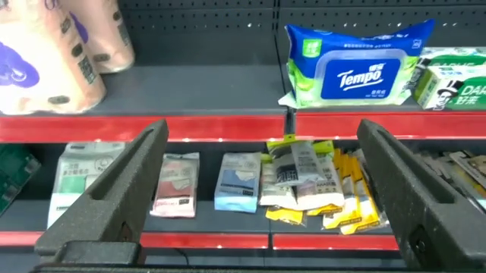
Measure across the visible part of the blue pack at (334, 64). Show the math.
Actual size ≈ 16.7 cm
Edges: (287, 66), (416, 62)
Apparent size = √((416 - 287)² + (66 - 62)²) = 129 px
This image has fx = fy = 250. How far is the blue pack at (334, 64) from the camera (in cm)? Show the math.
Distance = focal length · actual size / apparent size = 250 · 16.7 / 129 = 32.4 cm
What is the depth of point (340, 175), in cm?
74.8
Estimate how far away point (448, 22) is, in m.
0.563
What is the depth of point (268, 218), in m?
0.698
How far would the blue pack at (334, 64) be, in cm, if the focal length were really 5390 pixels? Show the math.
Distance = focal length · actual size / apparent size = 5390 · 16.7 / 129 = 697.8 cm
